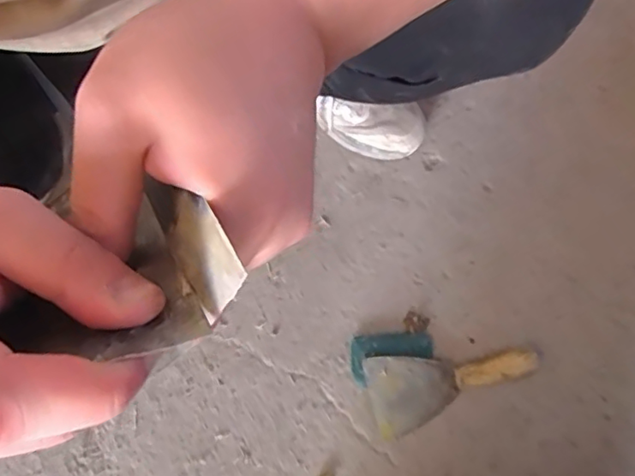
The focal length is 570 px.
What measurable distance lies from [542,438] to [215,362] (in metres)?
0.390

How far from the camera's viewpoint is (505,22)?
0.324 m

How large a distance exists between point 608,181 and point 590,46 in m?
0.216

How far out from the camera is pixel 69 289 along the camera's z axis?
0.160 metres

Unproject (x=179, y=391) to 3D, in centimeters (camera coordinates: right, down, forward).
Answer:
(-16.4, 18.3, 67.1)

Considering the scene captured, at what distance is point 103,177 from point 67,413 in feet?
0.233

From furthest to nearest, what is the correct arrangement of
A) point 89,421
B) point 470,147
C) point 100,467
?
point 470,147 > point 100,467 > point 89,421

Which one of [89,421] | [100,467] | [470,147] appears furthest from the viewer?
[470,147]

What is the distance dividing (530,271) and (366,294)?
0.209m

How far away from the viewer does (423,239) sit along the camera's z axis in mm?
732

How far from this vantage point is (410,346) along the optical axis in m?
0.678

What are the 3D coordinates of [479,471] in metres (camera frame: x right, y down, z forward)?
(0.183, 0.264, 0.639)

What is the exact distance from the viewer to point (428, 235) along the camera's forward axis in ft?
2.408

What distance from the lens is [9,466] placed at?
65.1 centimetres

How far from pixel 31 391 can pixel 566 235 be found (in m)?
0.713

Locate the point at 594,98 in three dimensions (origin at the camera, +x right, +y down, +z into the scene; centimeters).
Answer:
(39.0, -19.6, 79.8)

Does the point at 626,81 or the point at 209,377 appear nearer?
the point at 209,377

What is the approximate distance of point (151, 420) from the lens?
2.170 ft

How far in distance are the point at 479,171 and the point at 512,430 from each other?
0.331 meters

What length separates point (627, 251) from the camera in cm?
72.1

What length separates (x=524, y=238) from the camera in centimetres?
73.0

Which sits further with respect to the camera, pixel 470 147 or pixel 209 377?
pixel 470 147
